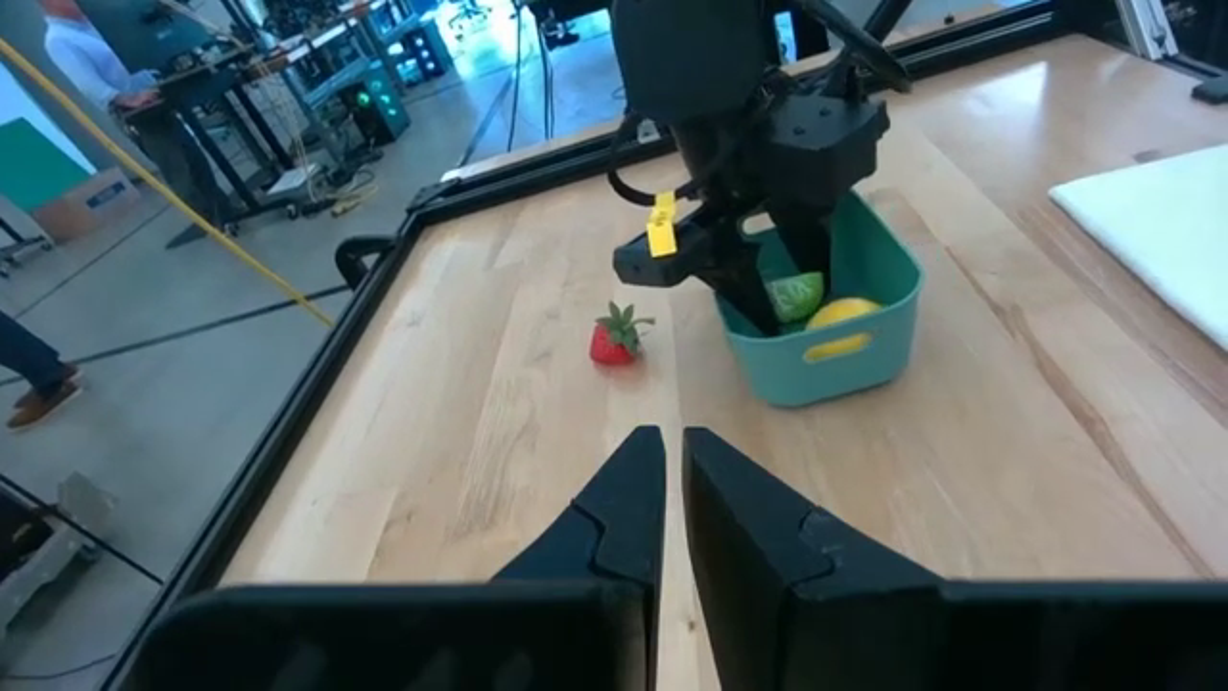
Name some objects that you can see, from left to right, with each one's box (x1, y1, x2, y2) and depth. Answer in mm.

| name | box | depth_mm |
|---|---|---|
| cardboard box | [31, 167, 140, 242] | 4886 |
| black desk | [125, 50, 297, 232] | 3480 |
| black computer tower | [340, 67, 411, 146] | 4343 |
| red strawberry | [589, 303, 654, 365] | 409 |
| white board | [1050, 146, 1228, 349] | 350 |

